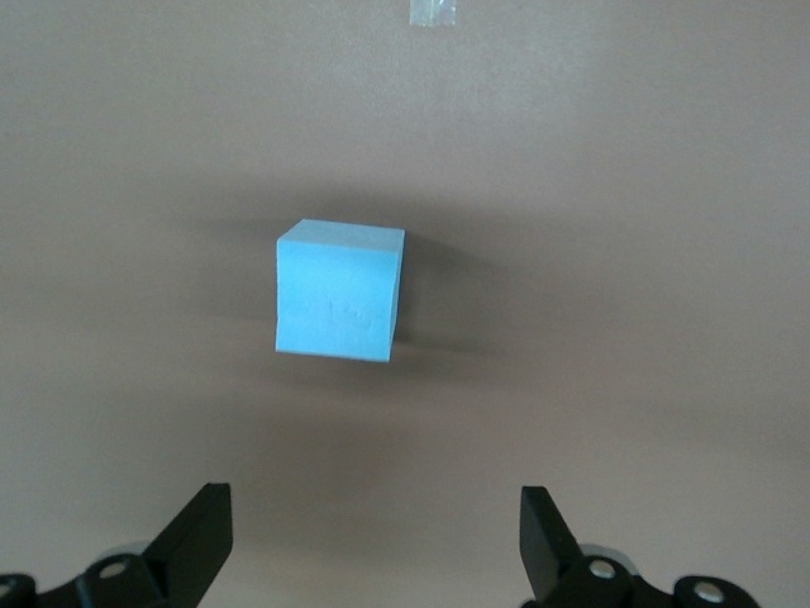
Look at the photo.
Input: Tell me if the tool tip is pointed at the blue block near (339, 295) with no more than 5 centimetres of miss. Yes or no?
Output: no
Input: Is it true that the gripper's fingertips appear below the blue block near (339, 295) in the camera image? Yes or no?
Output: yes
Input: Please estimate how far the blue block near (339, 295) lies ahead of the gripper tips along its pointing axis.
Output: 53 millimetres
